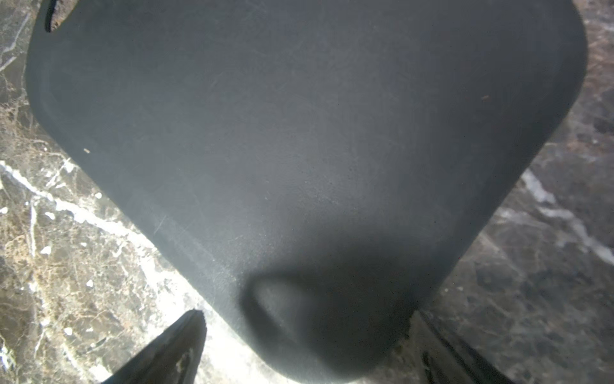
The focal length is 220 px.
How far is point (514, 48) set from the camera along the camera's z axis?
0.09 meters

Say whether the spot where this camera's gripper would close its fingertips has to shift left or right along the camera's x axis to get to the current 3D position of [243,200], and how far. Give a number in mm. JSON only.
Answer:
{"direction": "left", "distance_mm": 31}

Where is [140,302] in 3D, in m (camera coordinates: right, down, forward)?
(-0.098, 0.060, 0.129)

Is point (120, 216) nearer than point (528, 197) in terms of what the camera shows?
No

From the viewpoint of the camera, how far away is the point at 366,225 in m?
0.10

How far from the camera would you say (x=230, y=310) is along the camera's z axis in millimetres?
110

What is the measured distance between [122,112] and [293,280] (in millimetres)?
136

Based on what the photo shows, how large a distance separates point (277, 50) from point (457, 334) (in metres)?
0.15

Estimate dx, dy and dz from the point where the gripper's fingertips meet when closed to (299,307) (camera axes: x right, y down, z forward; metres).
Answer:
(-0.003, -0.002, 0.006)

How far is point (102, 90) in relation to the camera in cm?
13.2

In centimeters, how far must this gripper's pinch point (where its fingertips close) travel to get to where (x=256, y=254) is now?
3.5

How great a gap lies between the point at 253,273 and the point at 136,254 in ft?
0.26

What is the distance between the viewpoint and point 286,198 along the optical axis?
0.10 meters

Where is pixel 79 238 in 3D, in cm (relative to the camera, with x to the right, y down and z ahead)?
(-14.7, 2.6, 14.0)

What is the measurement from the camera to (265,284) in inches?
4.14

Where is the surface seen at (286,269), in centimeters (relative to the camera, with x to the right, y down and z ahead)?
(-0.8, 3.3, 10.3)

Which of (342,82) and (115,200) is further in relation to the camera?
(115,200)

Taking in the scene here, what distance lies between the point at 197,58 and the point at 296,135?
7.1cm

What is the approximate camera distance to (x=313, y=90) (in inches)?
4.14

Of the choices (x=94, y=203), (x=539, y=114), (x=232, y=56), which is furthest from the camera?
(x=94, y=203)

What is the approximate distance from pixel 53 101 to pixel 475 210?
0.821 ft

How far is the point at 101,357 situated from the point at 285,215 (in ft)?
0.50

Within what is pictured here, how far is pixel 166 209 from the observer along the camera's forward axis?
0.12 m

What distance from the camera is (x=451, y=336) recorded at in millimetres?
76

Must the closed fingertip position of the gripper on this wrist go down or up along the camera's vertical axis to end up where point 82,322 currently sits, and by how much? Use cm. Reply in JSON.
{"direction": "down", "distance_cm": 2.6}

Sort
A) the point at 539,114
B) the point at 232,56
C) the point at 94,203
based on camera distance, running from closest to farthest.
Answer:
the point at 539,114 < the point at 232,56 < the point at 94,203
